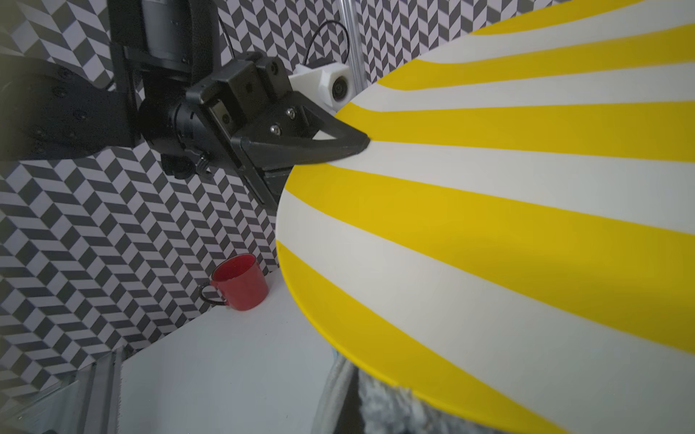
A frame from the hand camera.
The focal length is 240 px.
1. Checking: how far is the red enamel mug at <241, 288> from the surface at <150, 399>?
1. 19.9 cm
2. 7.2 cm
3. 12.0 cm
4. 33.0 cm
1
2. Which has the larger distance to the camera, the grey fluffy cloth at <387, 409> or the red enamel mug at <241, 288>?
1. the grey fluffy cloth
2. the red enamel mug
2
3. Is the surface at <150, 399> out past 20 cm from the camera?
1. No
2. Yes
2
4. Depth reading at the surface at <468, 150>?
1. 11.6 cm
2. 7.5 cm
1
5. Please report the distance between the lens and the surface at <137, 235>.
1. 71.5 cm
2. 46.1 cm
2
6. What's the camera's distance to the surface at <232, 377>?
1. 77.0 cm
2. 39.2 cm
2
